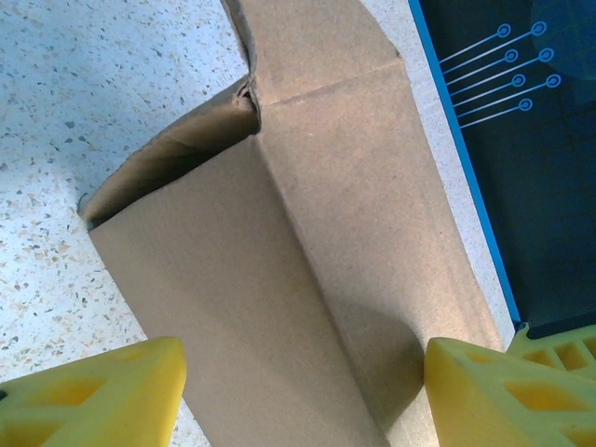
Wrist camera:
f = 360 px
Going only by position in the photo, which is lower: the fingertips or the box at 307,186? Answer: the fingertips
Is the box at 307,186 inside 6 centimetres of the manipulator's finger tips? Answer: yes
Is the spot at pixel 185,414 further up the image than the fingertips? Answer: no
